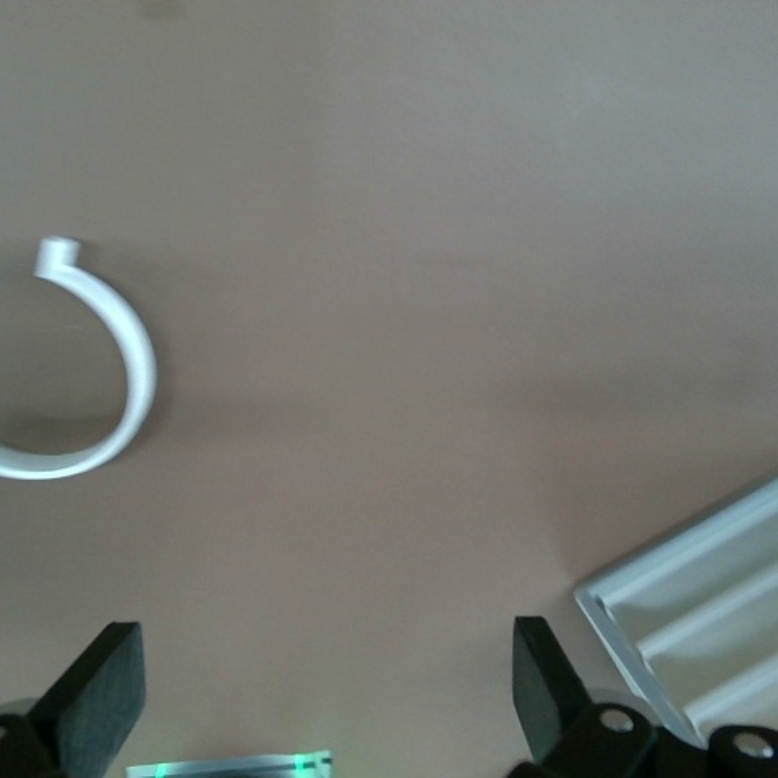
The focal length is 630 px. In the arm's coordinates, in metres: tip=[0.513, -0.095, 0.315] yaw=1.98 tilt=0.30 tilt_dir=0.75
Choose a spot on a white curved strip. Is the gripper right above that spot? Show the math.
White curved strip: at (59, 252)
Spot straight below the gripper: (311, 324)
Error right in the picture ≈ -0.165 m
Error up in the picture ≈ 0.060 m
Picture right, in the arm's axes = (cos(yaw), sin(yaw)) = (cos(1.98), sin(1.98)) = (-0.398, 0.917)
Picture up, in the arm's axes = (-sin(yaw), cos(yaw)) = (-0.917, -0.398)
Move = error right × picture right + error up × picture up = -0.165 × (-0.398, 0.917) + 0.060 × (-0.917, -0.398) = (0.011, -0.175) m
New position = tip + move = (0.513, -0.095) + (0.011, -0.175) = (0.524, -0.270) m
Length of the move = √(0.011² + (-0.175)²) = 0.175 m
Lined up (within 0.02 m)? 0.175 ≥ 0.02, so no
